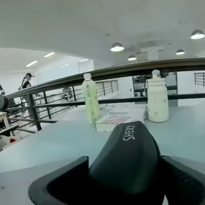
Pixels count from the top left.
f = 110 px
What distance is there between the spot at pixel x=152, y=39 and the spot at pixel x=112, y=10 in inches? 123.7 inches
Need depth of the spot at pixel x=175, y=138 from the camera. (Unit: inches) 10.0 inches
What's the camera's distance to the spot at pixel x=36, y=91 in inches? 46.6 inches
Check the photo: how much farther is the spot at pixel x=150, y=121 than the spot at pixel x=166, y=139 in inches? 5.4 inches
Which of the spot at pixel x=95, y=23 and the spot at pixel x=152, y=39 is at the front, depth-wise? the spot at pixel x=95, y=23
